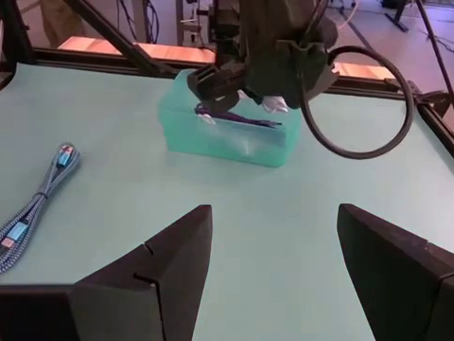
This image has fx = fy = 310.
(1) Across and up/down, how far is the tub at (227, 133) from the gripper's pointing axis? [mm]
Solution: Go 44 mm left and 39 mm down.
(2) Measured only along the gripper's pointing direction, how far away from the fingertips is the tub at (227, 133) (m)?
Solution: That'd be 0.275 m.
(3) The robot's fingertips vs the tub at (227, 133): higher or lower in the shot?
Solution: The robot's fingertips are lower in the shot.
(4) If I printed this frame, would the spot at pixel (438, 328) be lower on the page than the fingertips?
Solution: Yes.
